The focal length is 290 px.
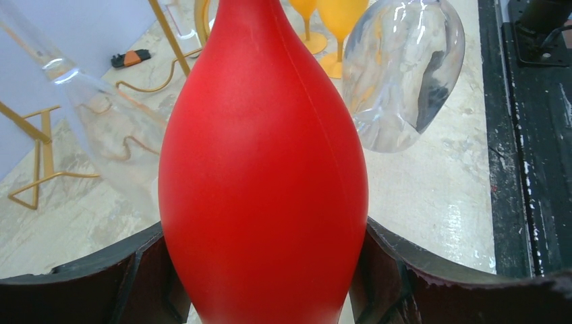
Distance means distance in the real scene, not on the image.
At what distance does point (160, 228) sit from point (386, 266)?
73 millimetres

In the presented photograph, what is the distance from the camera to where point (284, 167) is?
0.072m

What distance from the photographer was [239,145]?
0.232 feet

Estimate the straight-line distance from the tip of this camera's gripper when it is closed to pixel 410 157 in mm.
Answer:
307

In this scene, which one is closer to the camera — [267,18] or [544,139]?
[267,18]

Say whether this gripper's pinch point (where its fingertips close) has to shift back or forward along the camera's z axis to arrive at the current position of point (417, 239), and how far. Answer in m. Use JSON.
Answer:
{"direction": "forward", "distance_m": 0.185}

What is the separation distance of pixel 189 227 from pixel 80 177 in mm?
467

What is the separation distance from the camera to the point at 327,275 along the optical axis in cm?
7.3

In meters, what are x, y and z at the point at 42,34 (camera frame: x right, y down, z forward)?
(-0.411, -0.216, 0.476)

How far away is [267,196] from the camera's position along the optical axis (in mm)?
73

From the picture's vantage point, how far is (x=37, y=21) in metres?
0.469

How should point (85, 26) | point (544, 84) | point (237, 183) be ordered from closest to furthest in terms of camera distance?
point (237, 183) < point (544, 84) < point (85, 26)

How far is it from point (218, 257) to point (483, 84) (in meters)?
0.535

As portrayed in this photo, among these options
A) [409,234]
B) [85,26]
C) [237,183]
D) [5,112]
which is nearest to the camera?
[237,183]

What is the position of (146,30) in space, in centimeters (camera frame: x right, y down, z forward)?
(-33.7, -31.3, 67.1)

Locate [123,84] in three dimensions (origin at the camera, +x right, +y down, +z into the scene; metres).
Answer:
(-0.327, -0.156, 0.561)

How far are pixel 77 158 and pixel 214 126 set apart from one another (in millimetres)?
509

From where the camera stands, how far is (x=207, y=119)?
0.073m

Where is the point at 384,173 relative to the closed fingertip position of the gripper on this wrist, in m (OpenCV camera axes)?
(0.134, -0.012, 0.241)

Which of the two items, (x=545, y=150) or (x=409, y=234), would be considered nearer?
(x=409, y=234)

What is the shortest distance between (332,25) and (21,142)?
536mm

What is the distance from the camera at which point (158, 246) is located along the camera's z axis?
89 mm

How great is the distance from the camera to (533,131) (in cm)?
39.8

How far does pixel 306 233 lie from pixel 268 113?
33 millimetres

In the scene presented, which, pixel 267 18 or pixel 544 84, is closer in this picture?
pixel 267 18

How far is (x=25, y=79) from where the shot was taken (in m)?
0.463

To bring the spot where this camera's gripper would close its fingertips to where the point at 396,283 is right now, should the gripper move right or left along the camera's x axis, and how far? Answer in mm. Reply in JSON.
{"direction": "right", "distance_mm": 34}
